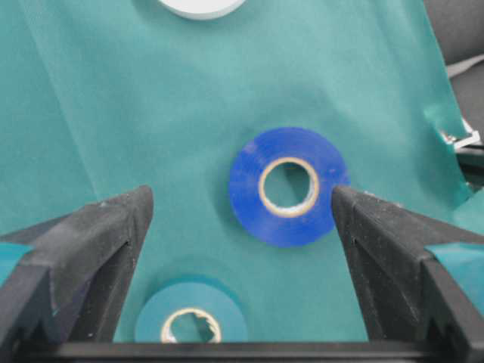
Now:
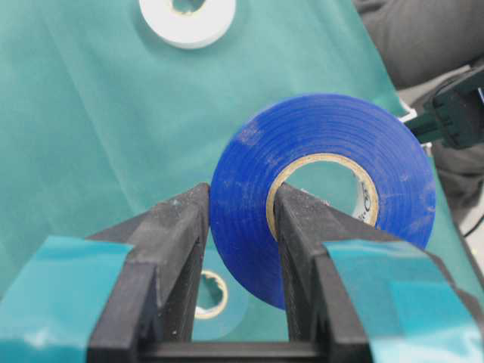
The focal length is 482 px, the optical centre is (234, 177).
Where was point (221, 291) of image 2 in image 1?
[213, 333]
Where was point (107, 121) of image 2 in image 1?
[80, 105]
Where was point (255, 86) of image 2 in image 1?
[276, 78]
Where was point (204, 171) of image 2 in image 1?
[203, 181]
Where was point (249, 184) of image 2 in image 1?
moved
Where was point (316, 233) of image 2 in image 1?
on the gripper
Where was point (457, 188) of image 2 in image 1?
hidden
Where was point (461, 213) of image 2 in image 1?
hidden
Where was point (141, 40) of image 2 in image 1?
[132, 1]
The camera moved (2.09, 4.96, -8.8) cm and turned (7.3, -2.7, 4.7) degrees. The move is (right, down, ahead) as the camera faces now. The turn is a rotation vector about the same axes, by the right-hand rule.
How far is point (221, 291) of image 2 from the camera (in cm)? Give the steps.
In image 1: (213, 333)
Lens distortion: small
Without the rotation = (213, 333) rotated by (-7.3, 2.7, -4.7) degrees = (251, 404)
Parallax in y = 404 − 291 = 113 px
Pixels from centre = 404 − 177 = 227 px
Depth = (focal length × move down − pixels from centre × move ahead) / parallax = (482 × 4.96 − 227 × (-8.8)) / 113 = (2390.72 − (-1997.6)) / 113 = 4388.32 / 113 = 38.8 cm
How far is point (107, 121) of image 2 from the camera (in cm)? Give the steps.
In image 1: (80, 105)
Lens distortion: small
Without the rotation = (80, 105) rotated by (-7.3, 2.7, -4.7) degrees = (103, 179)
Parallax in y = 179 − 121 = 58 px
Pixels from centre = 179 − 177 = 2 px
Depth = (focal length × move down − pixels from centre × move ahead) / parallax = (482 × 4.96 − 2 × (-8.8)) / 58 = (2390.72 − (-17.6)) / 58 = 2408.32 / 58 = 41.5 cm
